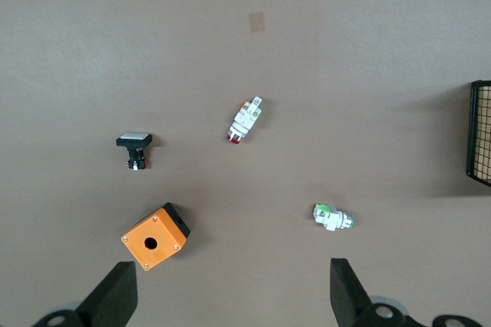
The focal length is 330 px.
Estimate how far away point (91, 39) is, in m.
0.55
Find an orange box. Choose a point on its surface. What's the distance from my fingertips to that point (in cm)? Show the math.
Where the fingertips would meet: pixel (235, 267), depth ≈ 16.4 cm
Orange box: pixel (158, 237), depth ≈ 53.2 cm
Forward = object depth − fingertip depth = 53.2 − 16.4 = 36.8 cm
Right of the fingertips ≈ -14.9 cm
Down from the fingertips ≈ 9.1 cm
Straight-line distance = √(forward² + right² + down²) = √(36.8² + (-14.9)² + 9.1²) = 40.7 cm
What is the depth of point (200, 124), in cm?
56.2
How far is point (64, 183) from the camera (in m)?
0.60
